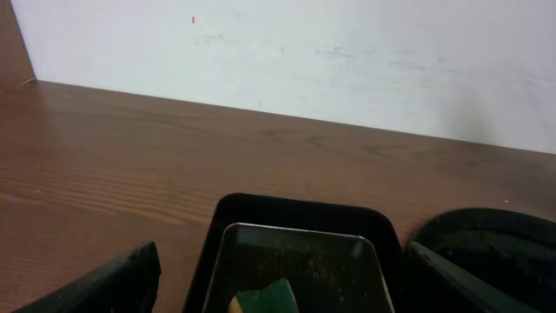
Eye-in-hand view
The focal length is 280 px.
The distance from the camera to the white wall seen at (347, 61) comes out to 0.544 metres.
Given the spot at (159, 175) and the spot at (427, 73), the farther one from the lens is the spot at (427, 73).
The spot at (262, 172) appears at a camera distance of 0.425 metres.
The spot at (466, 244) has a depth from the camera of 0.341 metres.
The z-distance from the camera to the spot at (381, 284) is 0.285 metres.
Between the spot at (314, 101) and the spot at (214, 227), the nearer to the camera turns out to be the spot at (214, 227).
